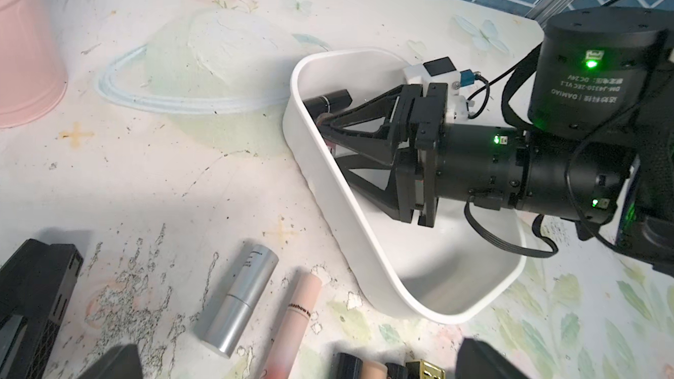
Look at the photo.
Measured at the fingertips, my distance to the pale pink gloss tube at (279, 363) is seventeen centimetres.
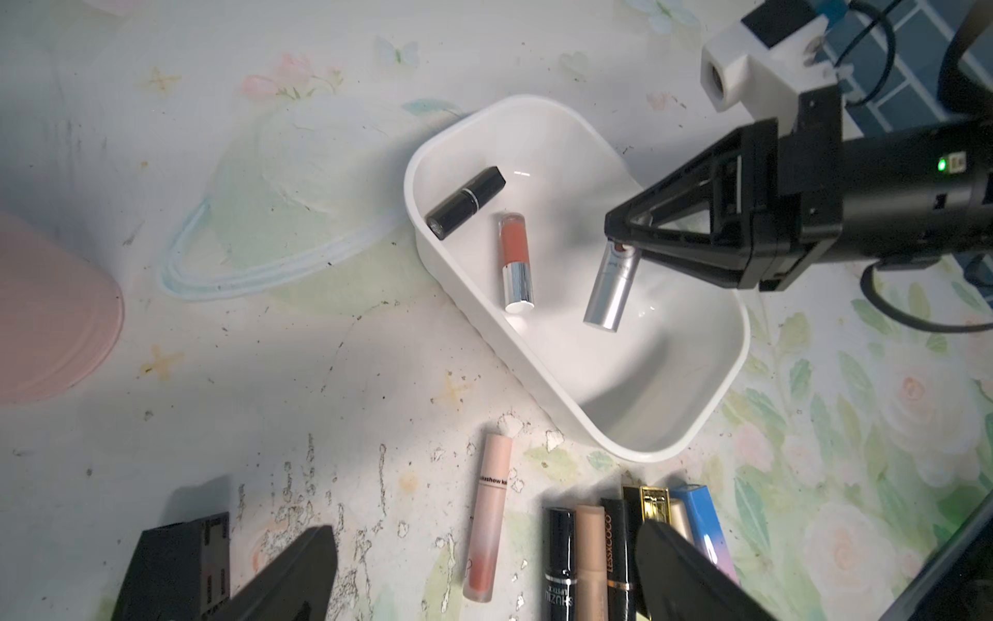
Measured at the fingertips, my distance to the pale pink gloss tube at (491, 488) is fourteen centimetres.
